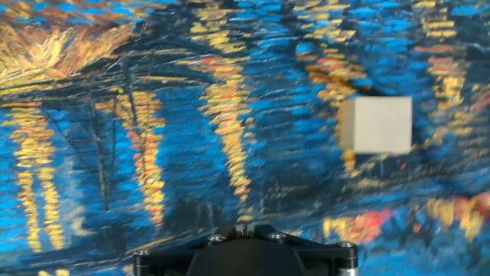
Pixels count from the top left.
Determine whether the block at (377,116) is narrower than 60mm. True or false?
False

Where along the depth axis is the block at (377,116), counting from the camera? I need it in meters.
0.377

